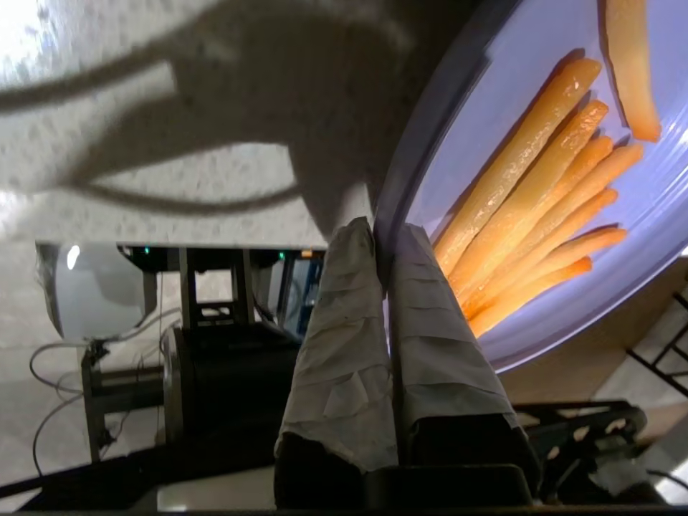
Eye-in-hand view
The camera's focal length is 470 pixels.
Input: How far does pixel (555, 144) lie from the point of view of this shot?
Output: 156 mm
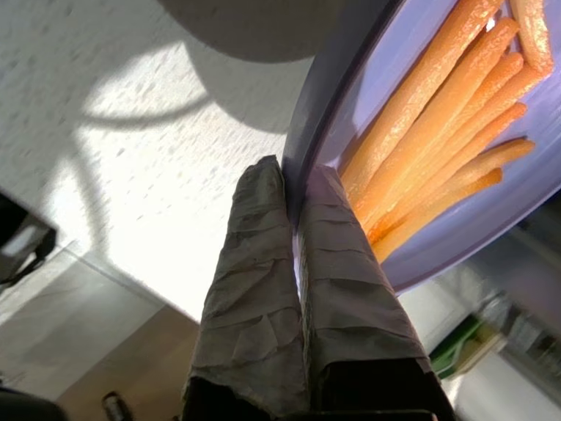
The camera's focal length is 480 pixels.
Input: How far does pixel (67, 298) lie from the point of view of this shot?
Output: 1366 mm
